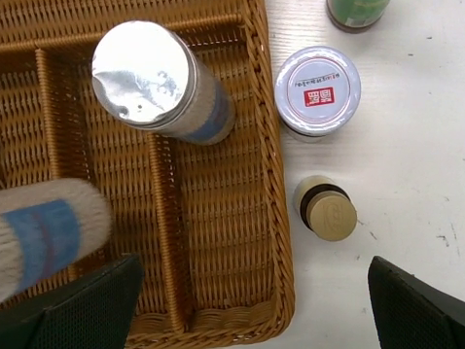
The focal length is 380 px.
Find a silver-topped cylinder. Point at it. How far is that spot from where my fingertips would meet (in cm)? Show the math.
Where the fingertips would meet: pixel (253, 265), depth ≈ 14.9 cm
Silver-topped cylinder: pixel (151, 83), depth ≈ 21.1 cm
Ahead = object depth − fingertip depth = 21.1 − 14.9 = 6.2 cm
Right of the fingertips ≈ -6.0 cm
Down from the fingertips ≈ -9.4 cm
Total distance = √(ahead² + right² + down²) = √(6.2² + (-6.0)² + (-9.4)²) = 12.8 cm
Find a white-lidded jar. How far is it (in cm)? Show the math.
Position in the image: (318, 81)
Edges: (295, 52), (339, 128)
Apparent size = √((339 − 295)² + (128 − 52)²) = 88 px
Real size ≈ 6.1 cm
Depth = focal length × real size ÷ apparent size = 380 × 6.1 ÷ 88 = 26.3 cm
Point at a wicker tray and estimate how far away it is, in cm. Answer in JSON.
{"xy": [201, 211], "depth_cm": 37.2}
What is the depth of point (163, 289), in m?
0.387
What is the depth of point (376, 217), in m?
0.371
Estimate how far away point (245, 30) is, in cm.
29.9
